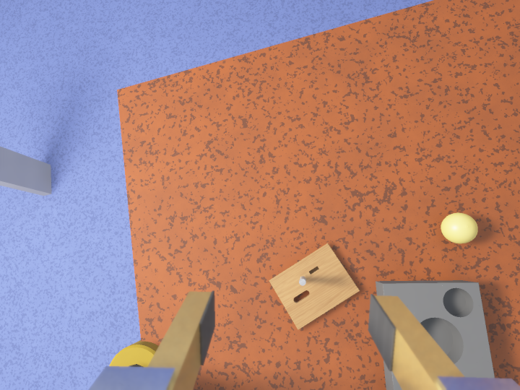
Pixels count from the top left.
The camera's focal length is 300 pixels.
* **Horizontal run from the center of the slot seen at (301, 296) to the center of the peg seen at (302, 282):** 2.3 cm
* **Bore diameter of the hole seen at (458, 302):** 3.3 cm
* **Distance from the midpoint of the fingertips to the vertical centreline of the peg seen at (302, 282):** 0.5 cm
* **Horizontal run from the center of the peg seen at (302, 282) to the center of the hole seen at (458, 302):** 18.3 cm
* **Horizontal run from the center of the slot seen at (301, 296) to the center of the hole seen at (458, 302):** 18.4 cm
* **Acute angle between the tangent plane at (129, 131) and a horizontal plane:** 0 degrees
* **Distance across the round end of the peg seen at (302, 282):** 0.8 cm
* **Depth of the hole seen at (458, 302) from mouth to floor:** 1.7 cm
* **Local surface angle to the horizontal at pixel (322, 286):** 0 degrees
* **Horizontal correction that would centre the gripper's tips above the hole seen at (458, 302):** 18.6 cm
